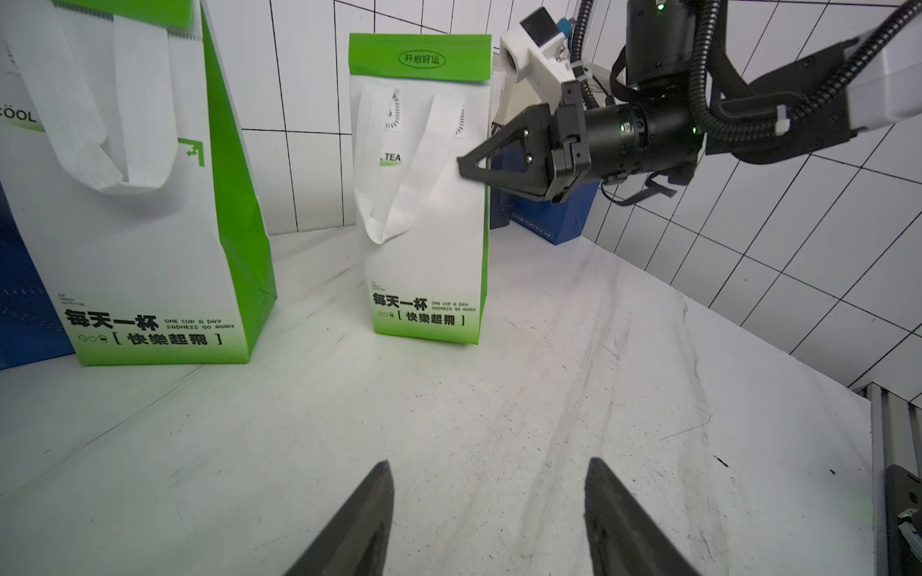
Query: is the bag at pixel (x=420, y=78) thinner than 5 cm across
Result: No.
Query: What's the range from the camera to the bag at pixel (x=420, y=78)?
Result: Approximately 10.4 in.
